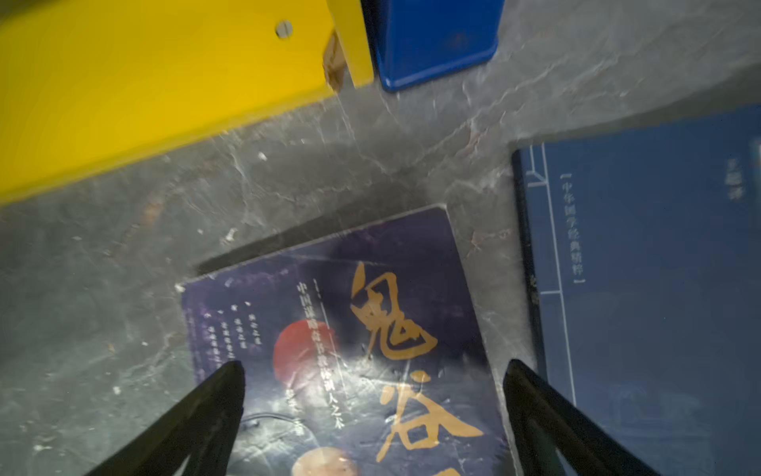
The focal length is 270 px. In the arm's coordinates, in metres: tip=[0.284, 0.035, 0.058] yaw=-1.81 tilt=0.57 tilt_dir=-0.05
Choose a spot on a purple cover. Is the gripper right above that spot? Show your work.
Purple cover: pixel (345, 318)
Spot straight below the gripper: (383, 354)
Gap right in the image ~ -0.019 m
Gap up in the image ~ 0.015 m
Image right, in the arm's axes = (cos(yaw), sin(yaw)) = (cos(-1.81), sin(-1.81)) = (-0.237, -0.972)
Image up, in the arm's axes = (-sin(yaw), cos(yaw)) = (0.972, -0.237)
Move = gap right * image right + gap up * image up = -0.019 * (-0.237, -0.972) + 0.015 * (0.972, -0.237) = (0.019, 0.015) m
Target = tip + move = (0.284, 0.035) + (0.019, 0.015) = (0.303, 0.050) m
Distance to move = sqrt(0.019**2 + 0.015**2) = 0.024 m
Lined up (within 0.02 m)? 0.024 >= 0.02, so no
